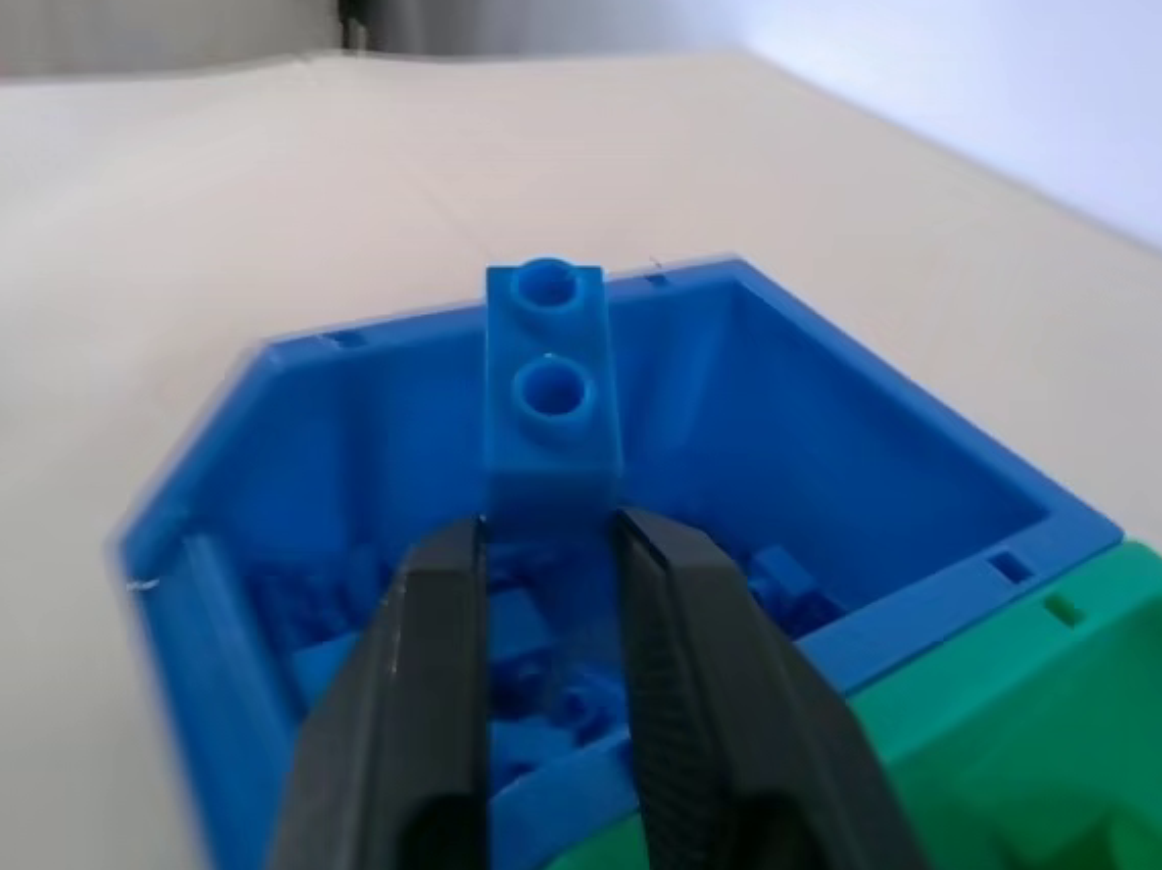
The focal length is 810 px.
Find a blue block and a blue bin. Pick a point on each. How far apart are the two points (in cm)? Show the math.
Blue block: at (552, 452), depth ≈ 9.8 cm
Blue bin: at (362, 411), depth ≈ 18.7 cm
Gap in the image plane ≈ 4.1 cm
Depth gap = 18.7 - 9.8 = 8.9 cm
Total distance = √(gap in the image plane² + depth gap²) = √(4.1² + 8.9²) = 9.8 cm
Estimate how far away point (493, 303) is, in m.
0.111
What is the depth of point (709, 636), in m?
0.068
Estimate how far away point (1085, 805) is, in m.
0.166
